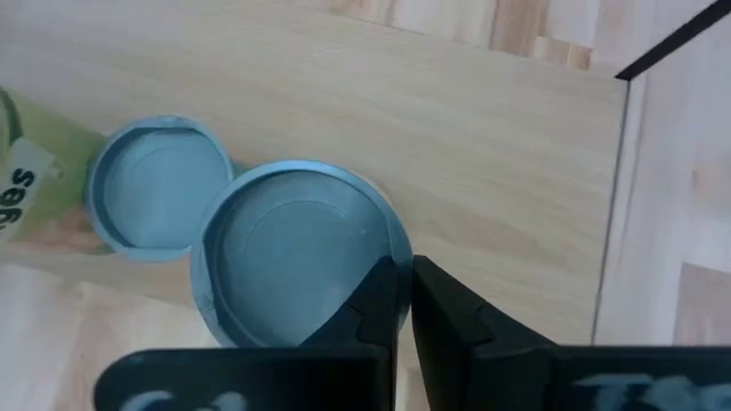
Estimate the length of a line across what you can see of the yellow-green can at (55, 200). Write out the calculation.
Actual size ≈ 6.2 cm
Endpoints: (55, 114), (55, 251)
Size in pixels = 251 - 114 = 137 px
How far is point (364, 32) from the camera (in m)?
0.23
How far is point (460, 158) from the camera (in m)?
0.22
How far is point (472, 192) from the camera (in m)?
0.22
